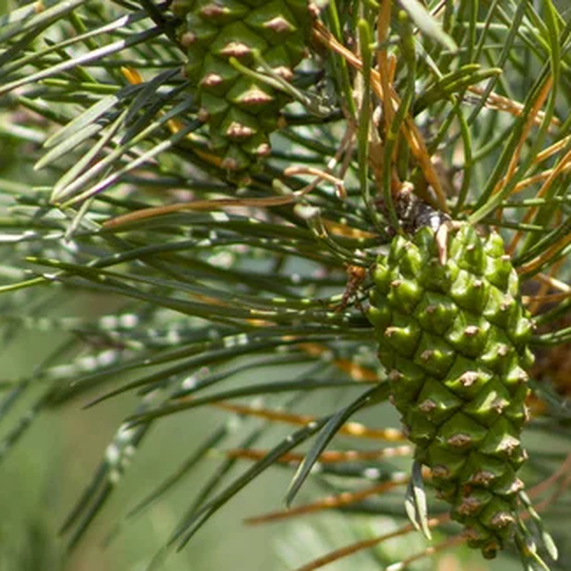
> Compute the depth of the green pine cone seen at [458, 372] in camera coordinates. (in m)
Its depth is about 0.234 m.
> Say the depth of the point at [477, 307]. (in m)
Maybe 0.235 m.
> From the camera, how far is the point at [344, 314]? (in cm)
25.5 cm from the camera.
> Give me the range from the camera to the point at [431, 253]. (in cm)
I'd estimate 23.6 cm.
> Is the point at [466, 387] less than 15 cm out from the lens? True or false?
false
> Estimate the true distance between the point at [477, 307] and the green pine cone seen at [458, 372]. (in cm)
About 0.9 cm.
